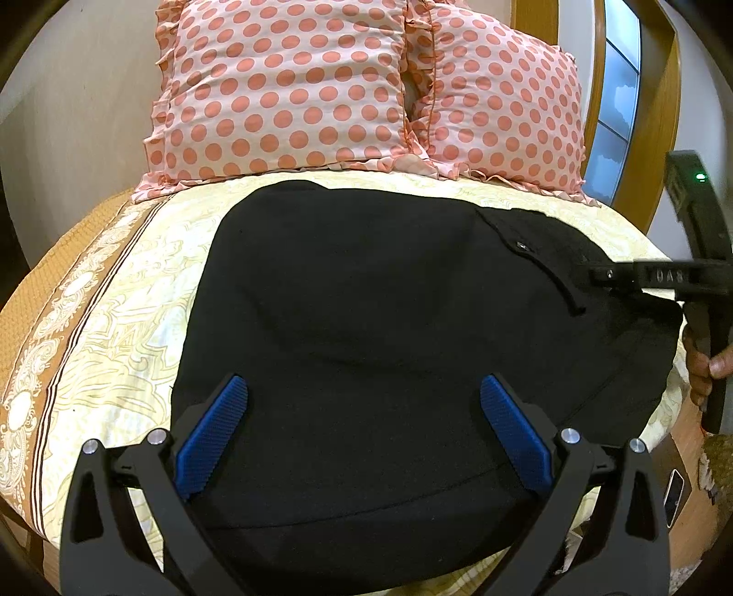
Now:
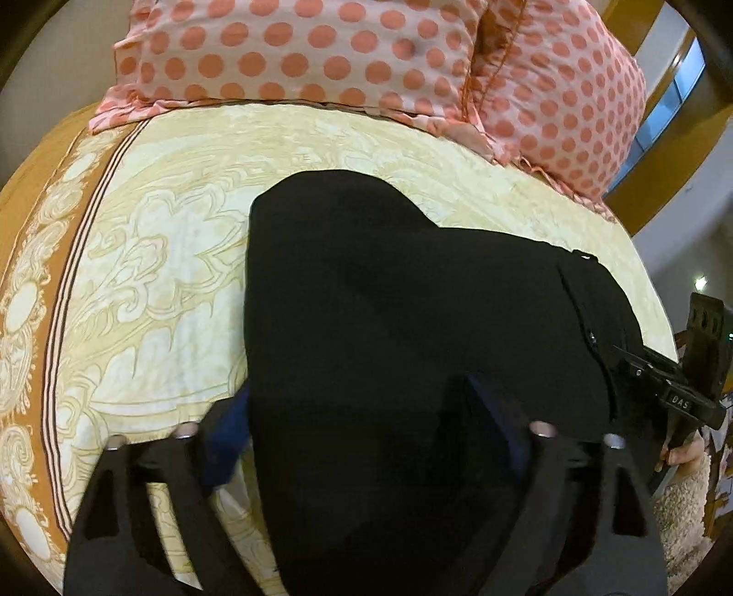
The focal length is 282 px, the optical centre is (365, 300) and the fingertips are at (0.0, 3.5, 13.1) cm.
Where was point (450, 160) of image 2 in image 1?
[395, 183]
